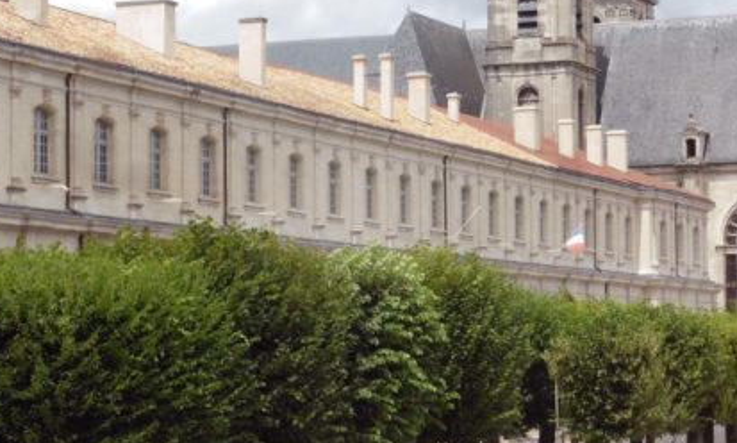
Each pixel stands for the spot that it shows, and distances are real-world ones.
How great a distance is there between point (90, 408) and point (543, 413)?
32.7 metres

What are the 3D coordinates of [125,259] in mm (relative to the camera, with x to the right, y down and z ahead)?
(-4205, 665, 37003)

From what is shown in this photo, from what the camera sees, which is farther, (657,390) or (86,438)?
(657,390)

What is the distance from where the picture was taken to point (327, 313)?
39.5m

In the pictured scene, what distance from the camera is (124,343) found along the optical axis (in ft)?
105

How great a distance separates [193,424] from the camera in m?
33.4

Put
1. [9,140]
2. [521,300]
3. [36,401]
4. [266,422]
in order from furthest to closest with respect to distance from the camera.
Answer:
[9,140] → [521,300] → [266,422] → [36,401]

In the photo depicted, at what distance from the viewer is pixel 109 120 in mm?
70680

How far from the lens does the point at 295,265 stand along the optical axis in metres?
39.0

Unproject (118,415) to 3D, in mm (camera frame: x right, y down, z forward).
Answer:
(-3713, 2878, 31736)

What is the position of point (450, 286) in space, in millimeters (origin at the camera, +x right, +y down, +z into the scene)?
(1884, 1496, 49220)

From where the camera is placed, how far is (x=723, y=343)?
6717 cm

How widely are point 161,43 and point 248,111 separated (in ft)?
13.3

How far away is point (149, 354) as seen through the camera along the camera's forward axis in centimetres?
3218

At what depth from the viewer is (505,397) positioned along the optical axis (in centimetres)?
4963

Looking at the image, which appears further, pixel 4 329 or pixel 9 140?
pixel 9 140

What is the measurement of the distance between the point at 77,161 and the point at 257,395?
32.1 meters

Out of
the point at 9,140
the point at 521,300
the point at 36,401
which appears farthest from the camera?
the point at 9,140

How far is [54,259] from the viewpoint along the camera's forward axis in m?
32.9

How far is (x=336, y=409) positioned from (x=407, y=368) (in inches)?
138

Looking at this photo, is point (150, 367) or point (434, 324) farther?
point (434, 324)

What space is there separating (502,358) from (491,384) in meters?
0.75

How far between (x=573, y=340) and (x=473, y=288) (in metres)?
10.9
